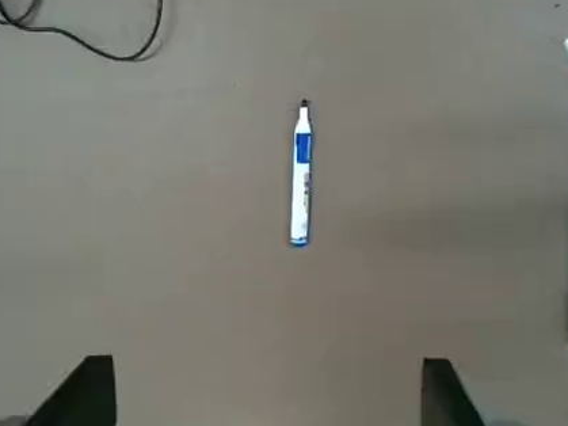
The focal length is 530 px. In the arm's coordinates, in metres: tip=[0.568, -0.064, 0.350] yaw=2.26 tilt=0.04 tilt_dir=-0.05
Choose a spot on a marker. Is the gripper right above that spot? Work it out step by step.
Marker: at (300, 175)
Where the gripper would land: (305, 192)
Offset right in the image ~ -0.004 m
Offset up in the image ~ 0.017 m
Image right, in the arm's axes = (cos(yaw), sin(yaw)) = (cos(2.26), sin(2.26)) = (-0.636, 0.772)
Image up, in the arm's axes = (-sin(yaw), cos(yaw)) = (-0.772, -0.636)
Move = offset right * image right + offset up * image up = -0.004 * (-0.636, 0.772) + 0.017 * (-0.772, -0.636) = (-0.011, -0.014) m
Target = tip + move = (0.568, -0.064) + (-0.011, -0.014) = (0.557, -0.078) m
Length of the move = sqrt((-0.011)**2 + (-0.014)**2) = 0.018 m
Lined up (within 0.02 m)? 0.018 < 0.02, so yes
